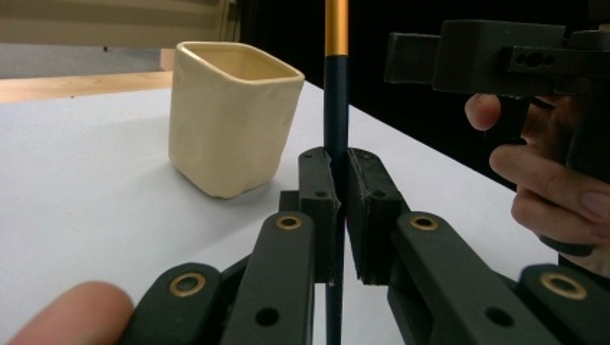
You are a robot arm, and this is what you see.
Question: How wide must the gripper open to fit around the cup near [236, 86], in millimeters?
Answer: 98 millimeters

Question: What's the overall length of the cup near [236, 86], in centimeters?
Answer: 14.1 centimeters

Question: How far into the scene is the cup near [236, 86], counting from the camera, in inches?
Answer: 8.4 inches

